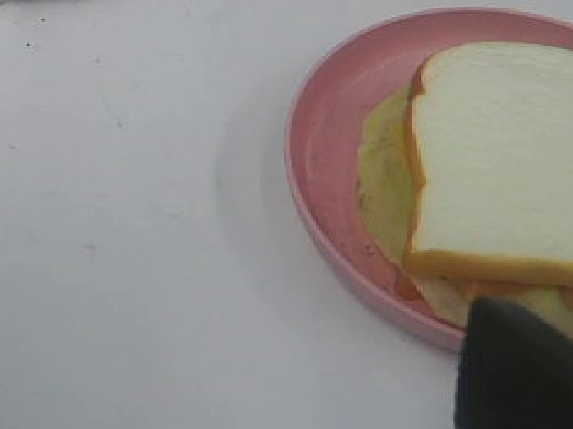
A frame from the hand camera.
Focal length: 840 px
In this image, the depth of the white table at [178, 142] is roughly 17.9in.
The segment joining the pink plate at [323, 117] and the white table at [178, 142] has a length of 3.1in.
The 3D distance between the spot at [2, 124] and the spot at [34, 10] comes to 3.8in.
